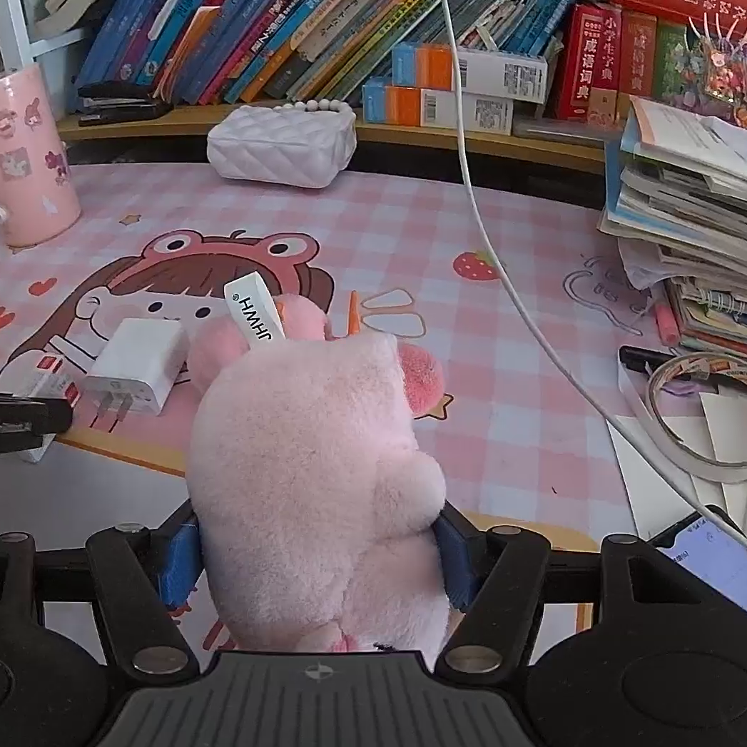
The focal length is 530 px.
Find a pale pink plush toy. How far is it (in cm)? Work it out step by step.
Pixel: (317, 469)
Edges: (189, 493), (443, 474)
Size in the image = sqrt((443 - 189)^2 + (493 - 474)^2) = 255 px
Physical size: about 5.7 cm
Distance from the camera = focal length * physical size / size in the image = 530 * 5.7 / 255 = 11.8 cm
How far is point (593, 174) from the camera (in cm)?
45.3
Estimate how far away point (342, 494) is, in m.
0.109
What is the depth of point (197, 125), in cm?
53.0
